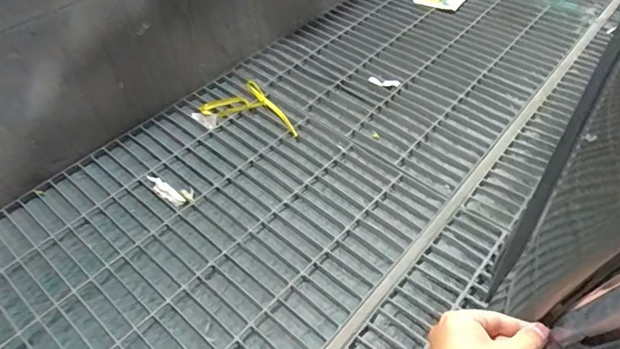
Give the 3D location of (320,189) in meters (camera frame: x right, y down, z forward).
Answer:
(0.031, 0.043, 1.243)

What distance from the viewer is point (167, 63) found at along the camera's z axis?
1.364 meters

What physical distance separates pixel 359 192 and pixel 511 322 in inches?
33.87

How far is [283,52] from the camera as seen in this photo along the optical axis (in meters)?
1.607

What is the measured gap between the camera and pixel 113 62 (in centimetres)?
124.5

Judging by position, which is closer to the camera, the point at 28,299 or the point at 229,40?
the point at 28,299

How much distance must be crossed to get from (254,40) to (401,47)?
0.555 m

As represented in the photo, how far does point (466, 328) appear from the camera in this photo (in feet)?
1.112

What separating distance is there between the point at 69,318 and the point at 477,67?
1.471 metres

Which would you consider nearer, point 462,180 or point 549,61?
point 462,180

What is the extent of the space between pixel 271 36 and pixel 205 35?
283 mm

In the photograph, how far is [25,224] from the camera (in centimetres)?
114.0

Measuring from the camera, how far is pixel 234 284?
103.7 cm

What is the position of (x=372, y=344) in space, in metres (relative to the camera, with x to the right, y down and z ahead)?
(0.138, 0.375, 0.931)

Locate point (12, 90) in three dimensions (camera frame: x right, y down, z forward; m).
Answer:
(-0.750, -0.212, 1.098)

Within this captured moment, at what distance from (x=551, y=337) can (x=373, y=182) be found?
90.1 centimetres

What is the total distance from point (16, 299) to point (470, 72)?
4.975ft

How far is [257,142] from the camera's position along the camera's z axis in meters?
1.349

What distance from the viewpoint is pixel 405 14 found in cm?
181.2

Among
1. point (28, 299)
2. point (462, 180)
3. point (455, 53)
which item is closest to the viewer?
point (28, 299)

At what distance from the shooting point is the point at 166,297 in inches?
39.72

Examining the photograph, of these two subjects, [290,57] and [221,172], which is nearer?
[221,172]

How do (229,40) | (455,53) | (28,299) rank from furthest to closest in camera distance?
(455,53) > (229,40) > (28,299)
